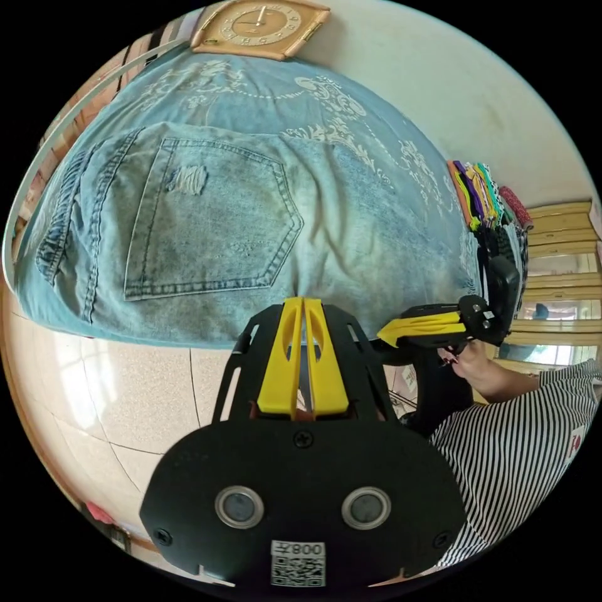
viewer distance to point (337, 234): 0.265 m
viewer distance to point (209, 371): 0.770 m
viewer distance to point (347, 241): 0.274 m
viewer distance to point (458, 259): 0.538 m
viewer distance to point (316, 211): 0.245 m
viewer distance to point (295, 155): 0.222 m
